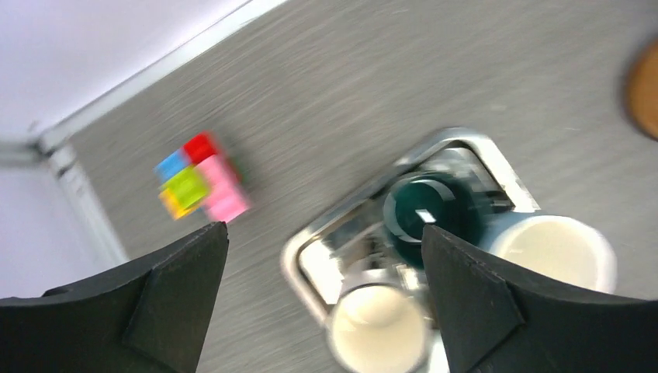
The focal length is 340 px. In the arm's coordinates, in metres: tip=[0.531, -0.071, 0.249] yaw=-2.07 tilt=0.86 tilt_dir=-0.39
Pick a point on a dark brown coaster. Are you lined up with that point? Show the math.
Dark brown coaster: pixel (640, 104)
Where the gripper would land if lowered vertically: (353, 199)
Gap right in the image ≈ 0.281 m
Gap up in the image ≈ 0.095 m
Image right, in the arm's axes = (cos(yaw), sin(yaw)) = (cos(-2.07), sin(-2.07)) = (-0.479, -0.878)
Image up, in the arm's axes = (-sin(yaw), cos(yaw)) = (0.878, -0.479)
Move = gap right * image right + gap up * image up = 0.281 * (-0.479, -0.878) + 0.095 * (0.878, -0.479) = (-0.051, -0.292) m
Target = tip + move = (0.531, -0.071) + (-0.051, -0.292) = (0.480, -0.363) m
Length of the move = sqrt((-0.051)^2 + (-0.292)^2) = 0.296 m
Lined up (within 0.02 m)? 0.296 >= 0.02, so no
